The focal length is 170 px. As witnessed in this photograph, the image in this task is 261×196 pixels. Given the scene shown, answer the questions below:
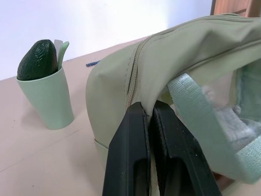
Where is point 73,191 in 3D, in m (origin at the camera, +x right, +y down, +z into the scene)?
(-0.071, 0.115, 0.204)

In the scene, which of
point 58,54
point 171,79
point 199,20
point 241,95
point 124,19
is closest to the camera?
point 171,79

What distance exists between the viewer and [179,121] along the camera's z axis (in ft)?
0.237

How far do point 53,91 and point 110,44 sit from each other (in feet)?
1.683

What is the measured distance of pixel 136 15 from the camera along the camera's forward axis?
751 millimetres

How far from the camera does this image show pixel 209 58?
0.114m

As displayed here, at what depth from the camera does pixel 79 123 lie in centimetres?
31.3

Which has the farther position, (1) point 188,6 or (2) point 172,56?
(1) point 188,6

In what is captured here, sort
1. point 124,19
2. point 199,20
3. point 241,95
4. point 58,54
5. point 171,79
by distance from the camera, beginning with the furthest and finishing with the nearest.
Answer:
point 124,19 → point 58,54 → point 241,95 → point 199,20 → point 171,79

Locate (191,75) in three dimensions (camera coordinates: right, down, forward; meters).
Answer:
(0.040, -0.015, 0.108)

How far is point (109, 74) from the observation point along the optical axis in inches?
4.85

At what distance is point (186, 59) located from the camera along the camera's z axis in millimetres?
100

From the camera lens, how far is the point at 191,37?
0.106 metres

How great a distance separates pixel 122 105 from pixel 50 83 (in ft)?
0.620

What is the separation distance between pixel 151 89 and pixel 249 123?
6.54 inches

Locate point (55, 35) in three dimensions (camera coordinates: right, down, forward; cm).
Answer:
(-26.4, -22.3, 58.2)

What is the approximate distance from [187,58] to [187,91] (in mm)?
20

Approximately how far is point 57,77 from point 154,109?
0.231 meters

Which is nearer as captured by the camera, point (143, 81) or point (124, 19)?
point (143, 81)

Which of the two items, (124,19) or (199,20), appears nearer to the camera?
(199,20)

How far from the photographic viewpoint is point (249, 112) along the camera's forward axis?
0.661 ft

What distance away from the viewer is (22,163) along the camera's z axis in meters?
0.248

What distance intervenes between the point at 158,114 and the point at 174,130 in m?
0.011
